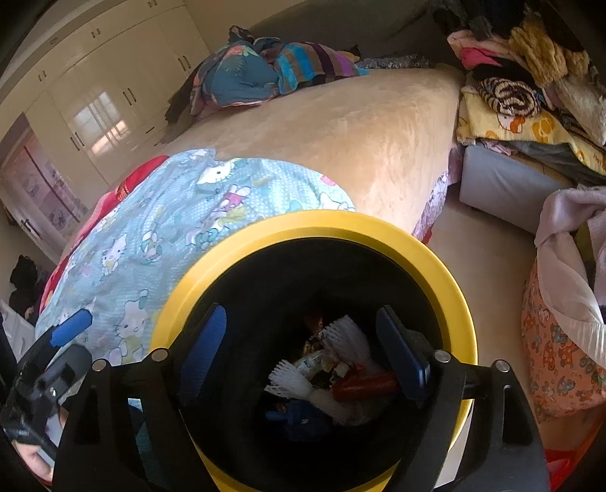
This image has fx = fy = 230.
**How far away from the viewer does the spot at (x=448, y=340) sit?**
~123 mm

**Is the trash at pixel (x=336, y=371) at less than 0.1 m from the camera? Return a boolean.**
false

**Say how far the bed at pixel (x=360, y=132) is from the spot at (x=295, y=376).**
~437 mm

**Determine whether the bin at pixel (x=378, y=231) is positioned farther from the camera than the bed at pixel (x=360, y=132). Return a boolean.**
false

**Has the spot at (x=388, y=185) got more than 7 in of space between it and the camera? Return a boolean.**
true

